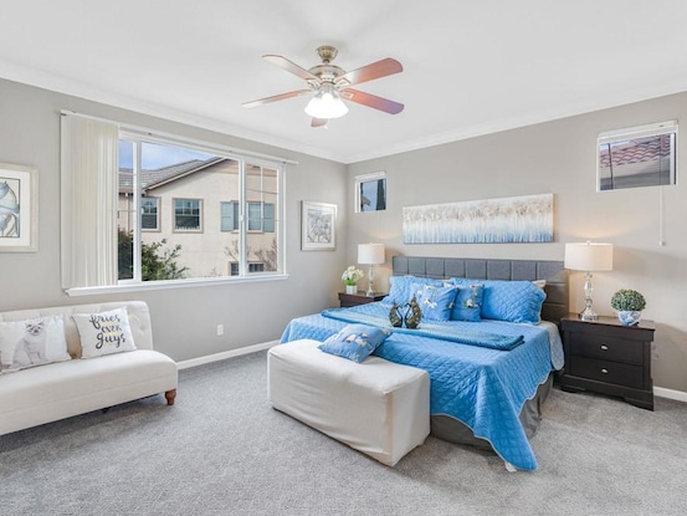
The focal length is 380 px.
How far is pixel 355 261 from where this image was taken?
5965 mm

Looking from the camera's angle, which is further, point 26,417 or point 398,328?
point 398,328

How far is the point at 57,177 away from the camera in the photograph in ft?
10.6

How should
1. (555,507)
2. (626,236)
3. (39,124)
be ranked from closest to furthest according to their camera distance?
(555,507) < (39,124) < (626,236)

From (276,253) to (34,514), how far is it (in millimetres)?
3630

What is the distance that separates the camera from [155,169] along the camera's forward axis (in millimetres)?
4068

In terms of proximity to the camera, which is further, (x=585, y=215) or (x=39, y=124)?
(x=585, y=215)

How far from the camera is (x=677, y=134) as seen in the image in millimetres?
3438

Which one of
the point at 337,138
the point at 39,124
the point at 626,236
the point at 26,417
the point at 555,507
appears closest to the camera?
the point at 555,507

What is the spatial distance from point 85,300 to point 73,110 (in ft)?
5.59

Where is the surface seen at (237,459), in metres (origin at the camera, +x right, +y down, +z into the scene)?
(-0.67, 1.27, 2.37)

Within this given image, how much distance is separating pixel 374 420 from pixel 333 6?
2505 mm

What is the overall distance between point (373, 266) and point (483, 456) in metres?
3.43

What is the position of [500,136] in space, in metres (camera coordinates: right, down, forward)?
(1.78, -1.39, 4.42)

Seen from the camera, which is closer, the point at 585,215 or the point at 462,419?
the point at 462,419

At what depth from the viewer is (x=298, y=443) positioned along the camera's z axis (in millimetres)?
2587

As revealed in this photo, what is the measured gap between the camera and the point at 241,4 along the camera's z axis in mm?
2215

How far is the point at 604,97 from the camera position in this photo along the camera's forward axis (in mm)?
3706

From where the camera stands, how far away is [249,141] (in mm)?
4690

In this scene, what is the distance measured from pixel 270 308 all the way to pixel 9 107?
3242 mm

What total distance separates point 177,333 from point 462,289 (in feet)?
10.0

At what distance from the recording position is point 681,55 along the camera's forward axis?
294 cm

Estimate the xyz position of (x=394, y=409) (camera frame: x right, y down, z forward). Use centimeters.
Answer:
(30, 91, 230)
